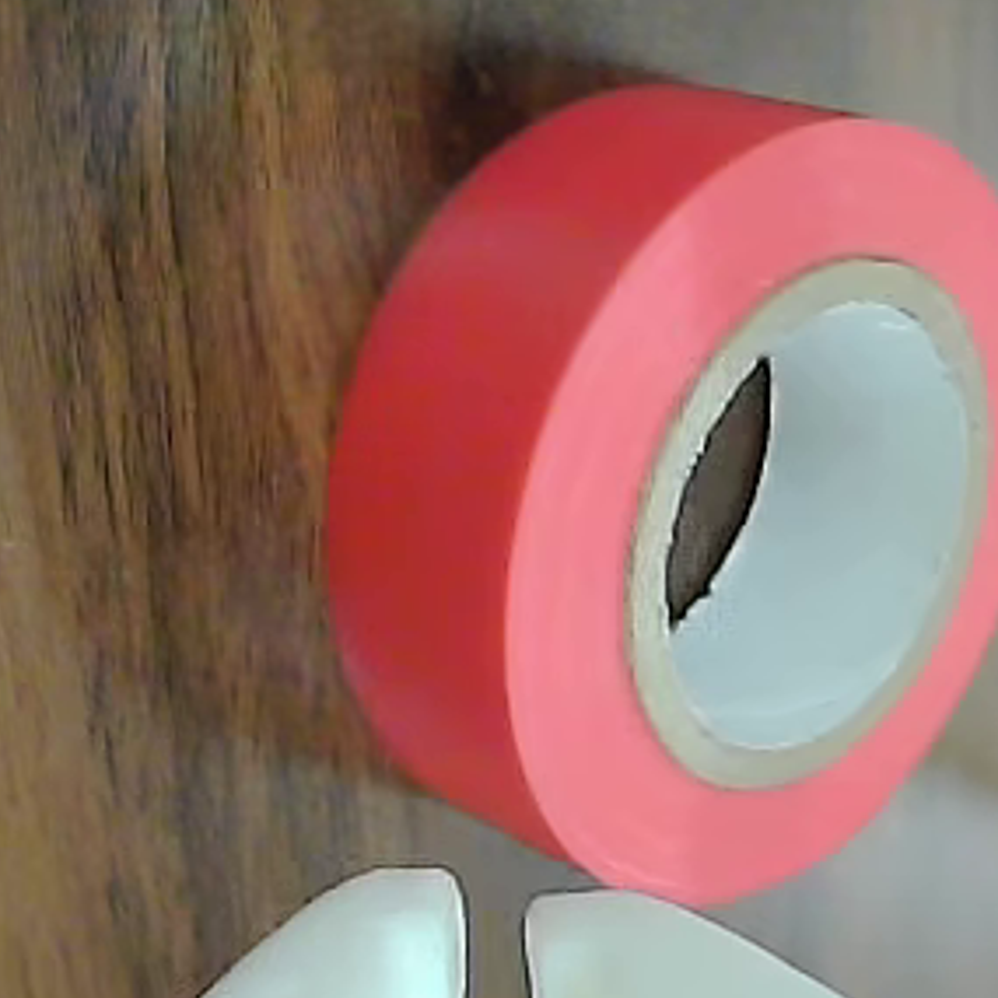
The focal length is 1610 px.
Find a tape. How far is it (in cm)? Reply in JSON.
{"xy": [670, 239], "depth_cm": 11.8}
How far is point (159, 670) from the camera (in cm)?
12.7
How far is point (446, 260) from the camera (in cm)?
12.6
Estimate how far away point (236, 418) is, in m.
0.125
